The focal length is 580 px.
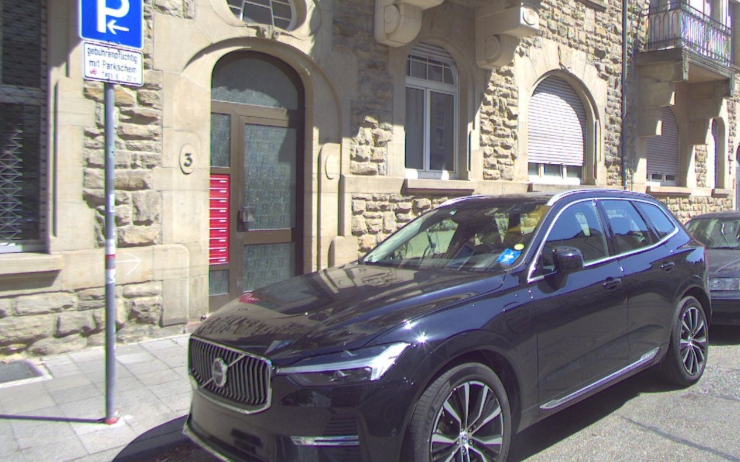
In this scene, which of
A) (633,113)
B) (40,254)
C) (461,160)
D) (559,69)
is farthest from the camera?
(633,113)

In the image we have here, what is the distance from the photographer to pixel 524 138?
982cm

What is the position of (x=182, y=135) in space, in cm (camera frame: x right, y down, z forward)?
(-196, -98, 636)

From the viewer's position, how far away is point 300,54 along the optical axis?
7183 mm

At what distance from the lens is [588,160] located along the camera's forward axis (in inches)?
450

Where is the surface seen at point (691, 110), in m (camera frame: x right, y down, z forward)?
(8.24, -2.95, 13.96)

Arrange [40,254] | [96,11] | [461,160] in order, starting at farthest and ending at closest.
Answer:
[461,160] > [40,254] > [96,11]

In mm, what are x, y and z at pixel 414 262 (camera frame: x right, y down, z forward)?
(346, 226, 4405)

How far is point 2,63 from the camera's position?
5.56 m

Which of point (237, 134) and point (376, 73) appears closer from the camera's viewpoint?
point (237, 134)

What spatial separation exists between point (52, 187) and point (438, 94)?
19.3ft

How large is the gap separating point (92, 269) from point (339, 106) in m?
3.38

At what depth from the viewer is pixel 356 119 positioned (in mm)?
7649

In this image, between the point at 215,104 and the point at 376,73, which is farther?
the point at 376,73

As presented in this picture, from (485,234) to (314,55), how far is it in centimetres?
347

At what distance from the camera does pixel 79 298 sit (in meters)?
5.79

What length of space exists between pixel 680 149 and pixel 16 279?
46.1 ft

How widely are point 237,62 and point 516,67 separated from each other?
4.88 meters

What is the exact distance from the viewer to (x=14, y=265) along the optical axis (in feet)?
17.7

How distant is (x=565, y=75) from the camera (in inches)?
427

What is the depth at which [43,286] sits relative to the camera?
5.63 meters

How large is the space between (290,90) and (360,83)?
92 centimetres

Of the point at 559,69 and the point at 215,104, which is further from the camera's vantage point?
the point at 559,69
